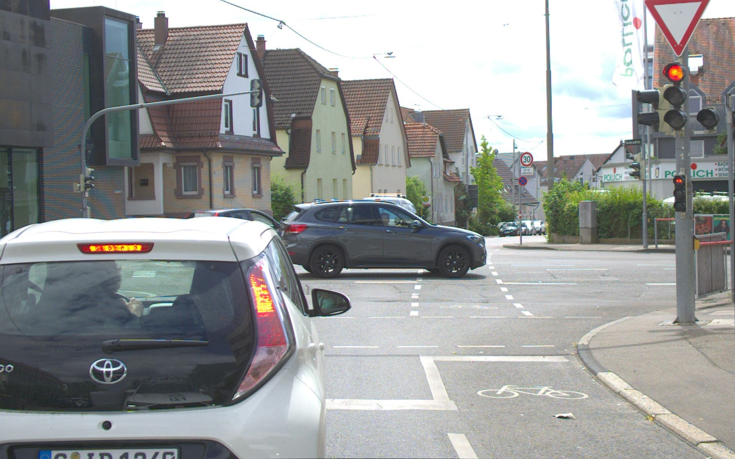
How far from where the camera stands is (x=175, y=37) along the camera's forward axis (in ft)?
216

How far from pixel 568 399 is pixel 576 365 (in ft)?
7.76

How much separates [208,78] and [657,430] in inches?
2176

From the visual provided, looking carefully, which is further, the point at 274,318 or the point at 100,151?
the point at 100,151

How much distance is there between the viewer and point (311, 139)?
247ft

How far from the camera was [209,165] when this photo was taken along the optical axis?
62.4m

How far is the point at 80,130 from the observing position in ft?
163

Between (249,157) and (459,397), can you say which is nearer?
(459,397)

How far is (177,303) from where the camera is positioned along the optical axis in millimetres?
5040

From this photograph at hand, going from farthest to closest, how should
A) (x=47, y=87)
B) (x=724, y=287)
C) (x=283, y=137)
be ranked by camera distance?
(x=283, y=137) → (x=47, y=87) → (x=724, y=287)

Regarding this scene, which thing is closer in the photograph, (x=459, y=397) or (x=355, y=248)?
(x=459, y=397)

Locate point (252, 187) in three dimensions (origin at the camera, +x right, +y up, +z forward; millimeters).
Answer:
(-5613, 1822, 65287)

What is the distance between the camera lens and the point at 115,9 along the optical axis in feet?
170

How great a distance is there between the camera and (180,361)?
15.8 ft

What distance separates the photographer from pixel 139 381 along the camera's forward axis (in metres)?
4.78

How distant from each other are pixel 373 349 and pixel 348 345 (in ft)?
1.37

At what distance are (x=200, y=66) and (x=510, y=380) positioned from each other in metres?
53.7

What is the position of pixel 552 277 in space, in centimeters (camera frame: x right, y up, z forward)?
(399, -112, 2789)

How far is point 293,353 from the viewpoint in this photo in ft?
16.7

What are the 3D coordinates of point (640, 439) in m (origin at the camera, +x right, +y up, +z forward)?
(1.85, -1.43, 8.80)

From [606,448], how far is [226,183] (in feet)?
178

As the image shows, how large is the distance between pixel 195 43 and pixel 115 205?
1553 centimetres

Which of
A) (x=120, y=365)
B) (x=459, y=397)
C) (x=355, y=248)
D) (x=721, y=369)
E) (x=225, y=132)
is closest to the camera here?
(x=120, y=365)
